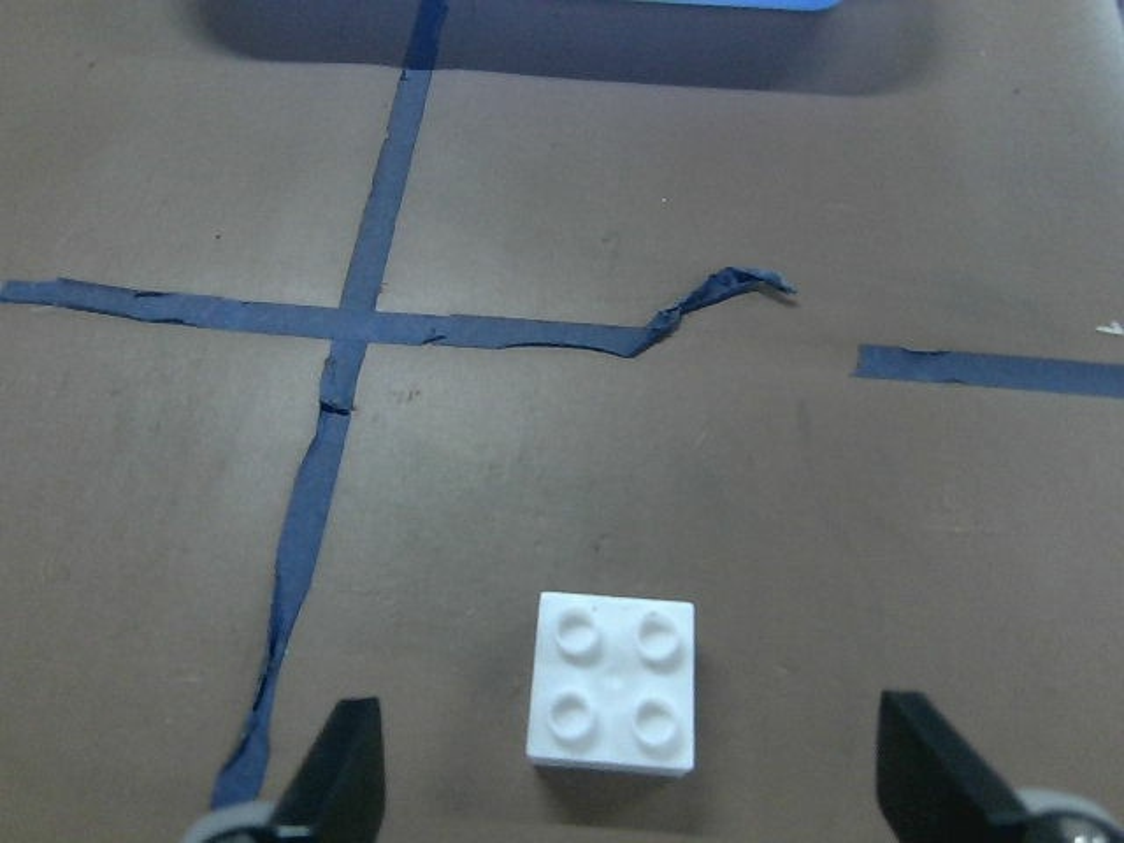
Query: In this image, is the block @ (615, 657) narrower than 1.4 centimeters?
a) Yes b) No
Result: b) No
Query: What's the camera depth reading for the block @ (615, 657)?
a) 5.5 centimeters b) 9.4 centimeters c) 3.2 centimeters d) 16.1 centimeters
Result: d) 16.1 centimeters
